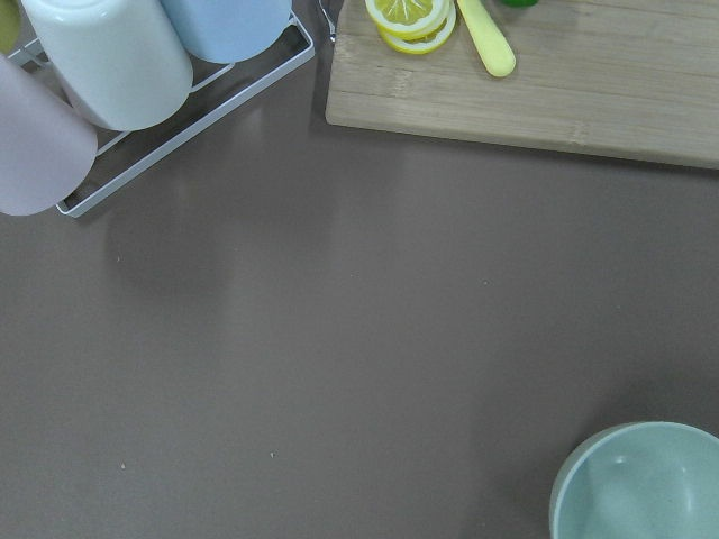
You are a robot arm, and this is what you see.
The point at (211, 82) to the cup rack at (212, 115), how far, in mm? -> 28 mm.
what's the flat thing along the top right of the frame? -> It's a wooden cutting board.
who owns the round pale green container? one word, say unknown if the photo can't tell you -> Unknown
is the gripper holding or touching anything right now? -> Nothing that's visible
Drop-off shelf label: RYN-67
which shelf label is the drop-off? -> The drop-off shelf label is RYN-67.
Estimate depth: the point at (211, 82). (in mm) -> 401 mm.
